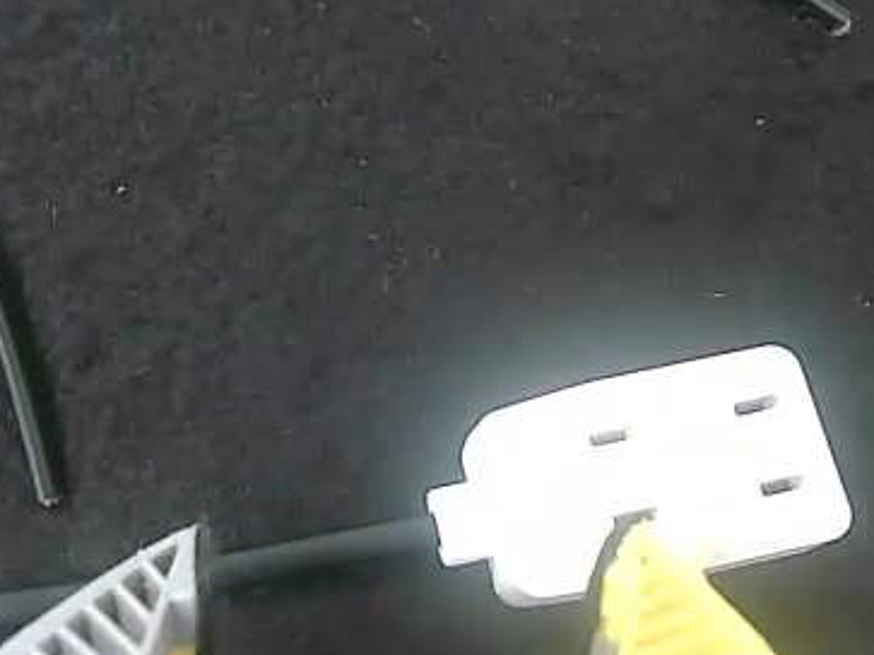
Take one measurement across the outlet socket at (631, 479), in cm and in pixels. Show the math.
Physical span ≈ 5.6 cm
Edge pixels: (435, 521), (827, 439)
Span in pixels = √((827 − 435)² + (521 − 439)²) = 400 px
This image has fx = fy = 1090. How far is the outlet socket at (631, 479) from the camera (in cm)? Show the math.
Depth = focal length × physical span / span in pixels = 1090 × 5.6 / 400 = 15.3 cm
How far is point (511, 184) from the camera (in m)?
0.19
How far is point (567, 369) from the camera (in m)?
0.18
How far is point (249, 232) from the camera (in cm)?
17.9
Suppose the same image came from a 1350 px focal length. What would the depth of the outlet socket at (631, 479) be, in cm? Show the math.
Depth = focal length × physical span / span in pixels = 1350 × 5.6 / 400 = 18.9 cm
